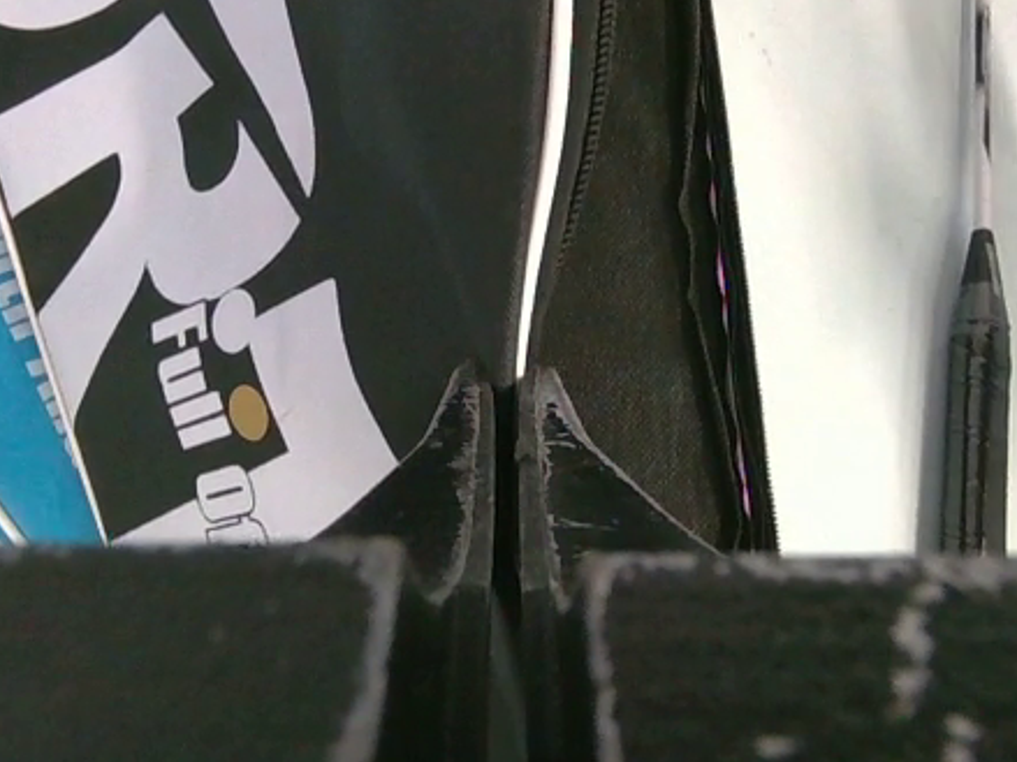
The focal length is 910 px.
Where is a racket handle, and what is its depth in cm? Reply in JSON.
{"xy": [976, 422], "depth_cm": 39.6}
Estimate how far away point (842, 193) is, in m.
0.420
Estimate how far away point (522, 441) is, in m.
0.110
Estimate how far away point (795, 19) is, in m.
0.433
